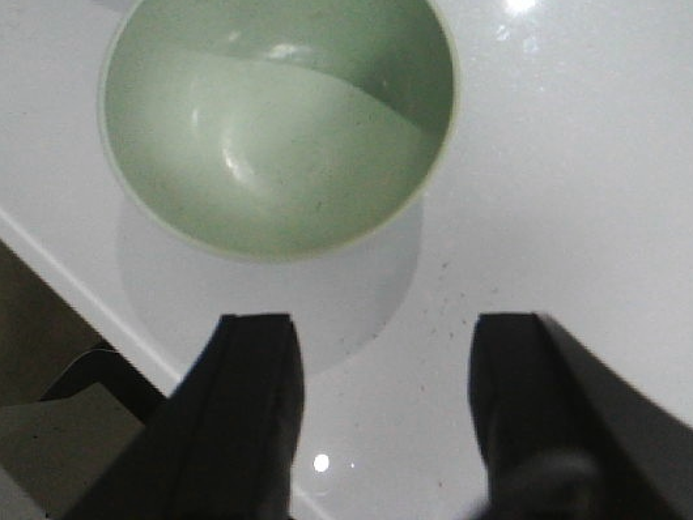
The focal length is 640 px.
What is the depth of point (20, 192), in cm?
29.6
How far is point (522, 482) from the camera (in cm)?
8.0
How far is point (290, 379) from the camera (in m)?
0.102
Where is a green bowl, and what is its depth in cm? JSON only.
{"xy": [277, 92], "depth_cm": 28.0}
